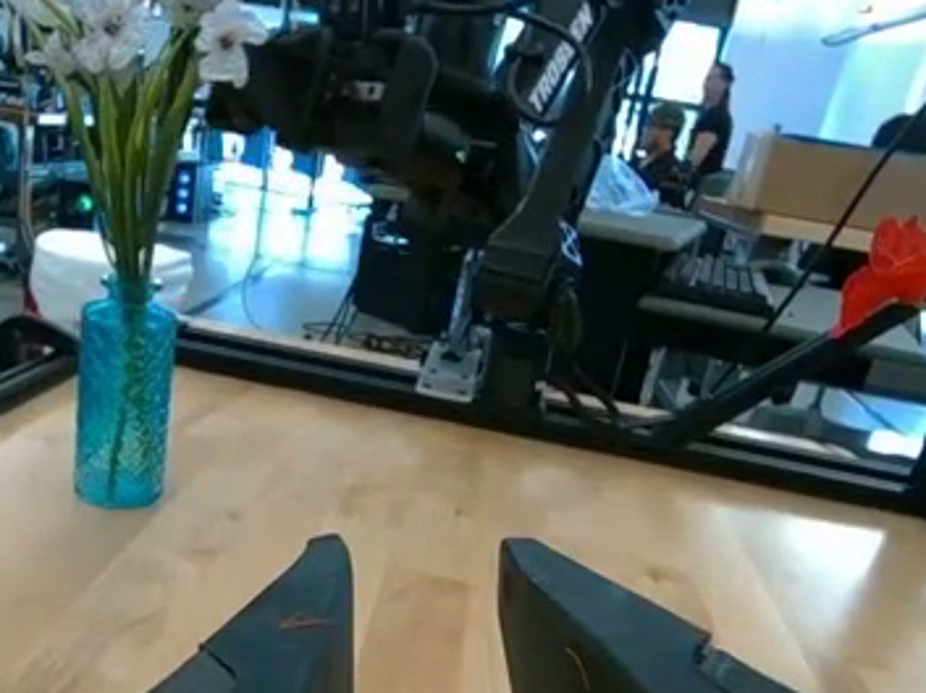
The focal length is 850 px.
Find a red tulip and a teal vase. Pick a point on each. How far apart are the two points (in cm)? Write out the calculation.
Red tulip: at (911, 263), depth ≈ 21.3 cm
Teal vase: at (124, 376), depth ≈ 50.1 cm
Gap in the image plane ≈ 27.3 cm
Depth gap = 50.1 − 21.3 = 28.8 cm
Distance = √(gap in the image plane² + depth gap²) = √(27.3² + 28.8²) = 39.7 cm
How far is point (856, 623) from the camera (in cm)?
51.7
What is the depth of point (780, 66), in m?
3.96
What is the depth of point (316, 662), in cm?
7.2
